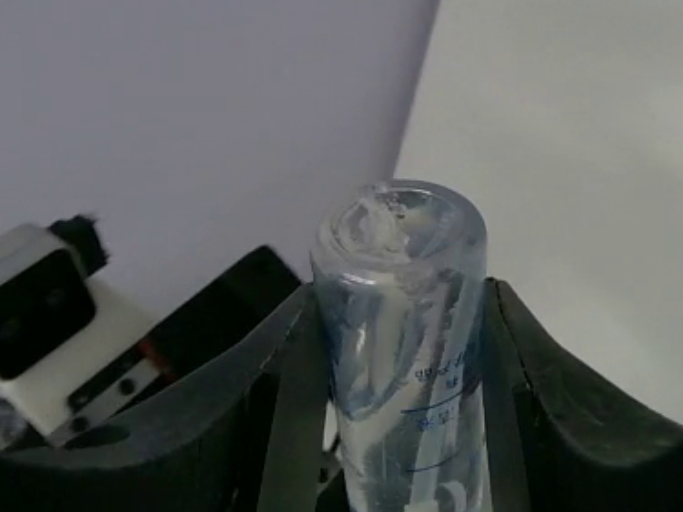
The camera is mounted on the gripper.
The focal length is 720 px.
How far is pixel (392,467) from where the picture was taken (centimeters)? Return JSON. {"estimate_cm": 15.3}
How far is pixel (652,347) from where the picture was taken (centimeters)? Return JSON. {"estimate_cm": 35.5}
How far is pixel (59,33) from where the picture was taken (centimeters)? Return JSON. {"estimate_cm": 61.4}
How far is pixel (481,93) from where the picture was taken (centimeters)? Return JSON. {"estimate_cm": 55.9}
